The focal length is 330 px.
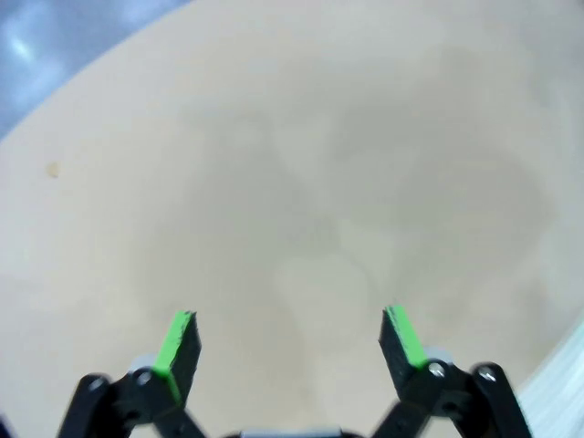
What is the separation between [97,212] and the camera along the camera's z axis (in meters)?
0.285

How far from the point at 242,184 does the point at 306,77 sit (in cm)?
12.7

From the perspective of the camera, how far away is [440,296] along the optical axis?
29.0 centimetres

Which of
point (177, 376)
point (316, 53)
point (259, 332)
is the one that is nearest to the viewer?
point (177, 376)

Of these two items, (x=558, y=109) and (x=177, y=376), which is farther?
(x=558, y=109)

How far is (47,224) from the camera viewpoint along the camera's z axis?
28.1cm

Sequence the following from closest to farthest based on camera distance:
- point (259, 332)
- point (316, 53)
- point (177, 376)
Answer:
point (177, 376), point (259, 332), point (316, 53)

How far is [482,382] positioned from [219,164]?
267 millimetres

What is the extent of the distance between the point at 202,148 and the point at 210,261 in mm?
105

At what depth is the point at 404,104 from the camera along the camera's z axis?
1.011 ft

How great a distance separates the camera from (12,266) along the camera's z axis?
274mm

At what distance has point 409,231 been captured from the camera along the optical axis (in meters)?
0.295

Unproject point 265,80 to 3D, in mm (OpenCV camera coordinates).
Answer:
(-26, -143, 305)

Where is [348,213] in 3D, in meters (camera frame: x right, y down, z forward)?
(0.051, -0.011, 0.294)

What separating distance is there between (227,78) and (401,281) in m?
0.259

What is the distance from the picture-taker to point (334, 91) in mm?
306

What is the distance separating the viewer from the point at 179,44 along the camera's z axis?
1.011ft

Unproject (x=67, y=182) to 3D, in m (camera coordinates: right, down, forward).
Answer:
(-0.232, -0.044, 0.287)

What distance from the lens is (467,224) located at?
0.977ft

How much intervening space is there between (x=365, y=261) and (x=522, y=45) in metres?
0.383

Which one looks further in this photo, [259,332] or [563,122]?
[563,122]

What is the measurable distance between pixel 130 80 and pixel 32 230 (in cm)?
19.5

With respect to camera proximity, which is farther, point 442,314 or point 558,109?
point 558,109
